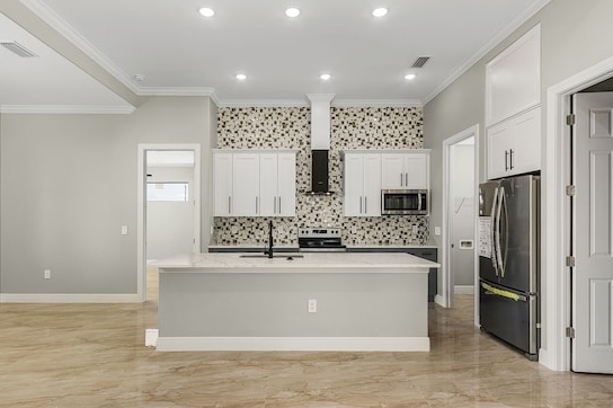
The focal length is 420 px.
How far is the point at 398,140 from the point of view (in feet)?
22.1

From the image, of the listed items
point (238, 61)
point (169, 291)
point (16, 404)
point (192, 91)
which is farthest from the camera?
point (192, 91)

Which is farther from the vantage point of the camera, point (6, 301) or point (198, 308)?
point (6, 301)

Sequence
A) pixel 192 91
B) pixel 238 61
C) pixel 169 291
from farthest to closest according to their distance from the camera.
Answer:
pixel 192 91
pixel 238 61
pixel 169 291

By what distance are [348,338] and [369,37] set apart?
2996mm

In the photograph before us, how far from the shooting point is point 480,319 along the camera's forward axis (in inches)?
180

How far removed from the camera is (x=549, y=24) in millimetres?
3465

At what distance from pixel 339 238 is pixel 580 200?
377cm

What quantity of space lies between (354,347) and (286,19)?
312 centimetres

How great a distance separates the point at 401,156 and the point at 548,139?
9.85 ft

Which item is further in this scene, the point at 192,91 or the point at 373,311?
the point at 192,91

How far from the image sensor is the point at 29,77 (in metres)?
4.74

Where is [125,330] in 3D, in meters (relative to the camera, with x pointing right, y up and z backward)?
(-2.01, -1.41, -4.59)

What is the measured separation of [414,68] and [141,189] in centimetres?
411

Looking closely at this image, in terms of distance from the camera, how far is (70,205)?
609cm

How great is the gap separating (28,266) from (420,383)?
18.8 feet

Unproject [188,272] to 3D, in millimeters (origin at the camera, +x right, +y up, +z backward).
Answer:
(-1115, -646, -3934)

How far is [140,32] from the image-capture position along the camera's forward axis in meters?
4.12

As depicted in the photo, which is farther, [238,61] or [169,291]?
[238,61]

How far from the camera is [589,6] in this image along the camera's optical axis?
3.00 meters

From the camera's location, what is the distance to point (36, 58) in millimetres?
4086

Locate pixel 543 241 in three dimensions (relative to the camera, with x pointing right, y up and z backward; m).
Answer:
(1.97, -0.31, -3.50)

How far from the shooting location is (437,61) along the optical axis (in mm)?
4970
